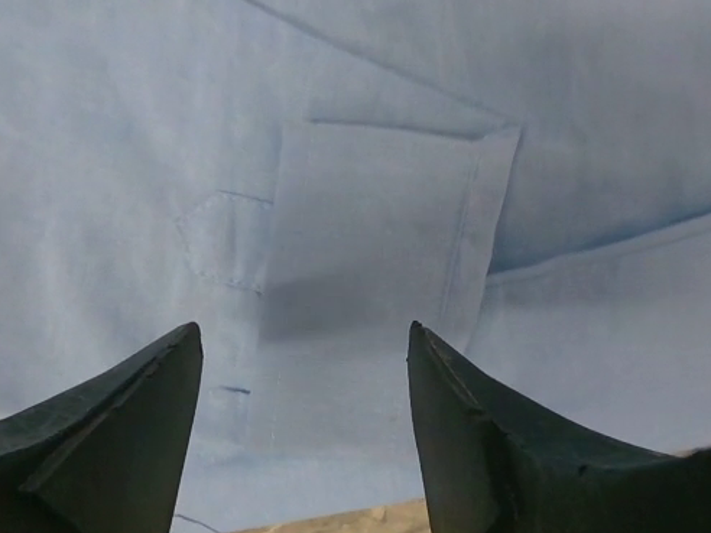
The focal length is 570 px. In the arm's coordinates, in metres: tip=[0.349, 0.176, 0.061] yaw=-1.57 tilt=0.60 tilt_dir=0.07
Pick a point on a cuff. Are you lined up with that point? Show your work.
Cuff: pixel (376, 237)
Going straight down, the gripper lands at: (316, 284)
Gap right in the picture ≈ 0.020 m
Gap up in the picture ≈ 0.016 m
Picture right, in the arm's axes = (cos(yaw), sin(yaw)) = (cos(-1.57), sin(-1.57)) = (0.001, -1.000)
Picture up, in the arm's axes = (-sin(yaw), cos(yaw)) = (1.000, 0.001)
Move = gap right · picture right + gap up · picture up = 0.020 · (0.001, -1.000) + 0.016 · (1.000, 0.001) = (0.016, -0.020) m
Target = tip + move = (0.349, 0.176) + (0.016, -0.020) = (0.365, 0.156) m
Length of the move = √(0.016² + (-0.020)²) = 0.026 m
Lined up (within 0.02 m)? 0.026 ≥ 0.02, so no
